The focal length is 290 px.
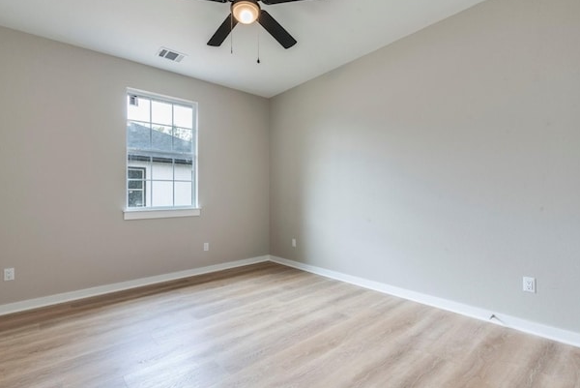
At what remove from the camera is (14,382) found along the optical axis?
1.74 metres

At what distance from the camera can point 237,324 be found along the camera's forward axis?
2544 millimetres

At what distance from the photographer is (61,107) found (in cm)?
301

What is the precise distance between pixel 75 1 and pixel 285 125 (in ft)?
9.49

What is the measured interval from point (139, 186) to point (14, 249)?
1.32 meters

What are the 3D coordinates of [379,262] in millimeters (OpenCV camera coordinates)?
(1059, 814, 3472)

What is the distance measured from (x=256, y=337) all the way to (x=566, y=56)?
3.28 m

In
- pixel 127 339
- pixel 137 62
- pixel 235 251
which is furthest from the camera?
pixel 235 251

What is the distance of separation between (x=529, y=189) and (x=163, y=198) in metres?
3.93

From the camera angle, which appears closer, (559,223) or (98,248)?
(559,223)

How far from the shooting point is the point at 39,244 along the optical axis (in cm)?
289

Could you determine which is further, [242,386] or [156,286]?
[156,286]

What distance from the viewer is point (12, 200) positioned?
275cm

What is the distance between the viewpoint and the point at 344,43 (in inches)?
130

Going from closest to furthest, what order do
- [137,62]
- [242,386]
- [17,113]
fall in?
[242,386] → [17,113] → [137,62]

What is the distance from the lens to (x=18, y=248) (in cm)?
278

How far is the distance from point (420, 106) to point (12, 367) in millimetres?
4041

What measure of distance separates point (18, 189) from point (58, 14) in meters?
1.67

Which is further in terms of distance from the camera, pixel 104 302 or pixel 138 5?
pixel 104 302

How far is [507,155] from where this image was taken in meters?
2.58

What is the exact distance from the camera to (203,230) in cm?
414

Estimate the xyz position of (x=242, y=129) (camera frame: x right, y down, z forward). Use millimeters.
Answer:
(-761, -1027, 4591)

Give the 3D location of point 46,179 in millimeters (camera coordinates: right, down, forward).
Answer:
(-2493, -149, 2928)
